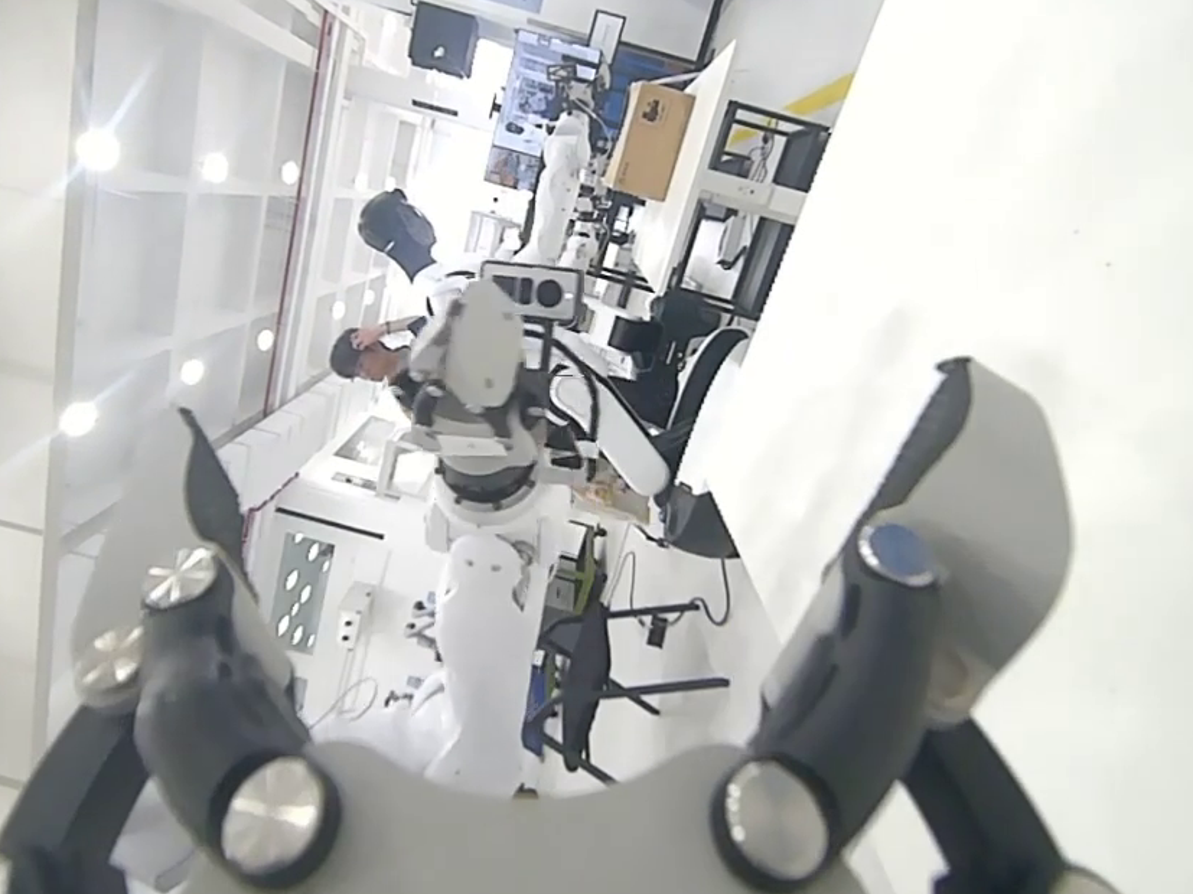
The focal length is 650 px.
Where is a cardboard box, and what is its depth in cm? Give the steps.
Location: (657, 120)
Opposite edges: (636, 197), (664, 86)
Apparent size = √((664 - 636)² + (197 - 86)²) = 114 px
Real size ≈ 30.2 cm
Depth = focal length × real size / apparent size = 650 × 30.2 / 114 = 172.2 cm
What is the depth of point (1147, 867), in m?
0.191
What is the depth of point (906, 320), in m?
0.393
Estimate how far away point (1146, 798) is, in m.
0.197
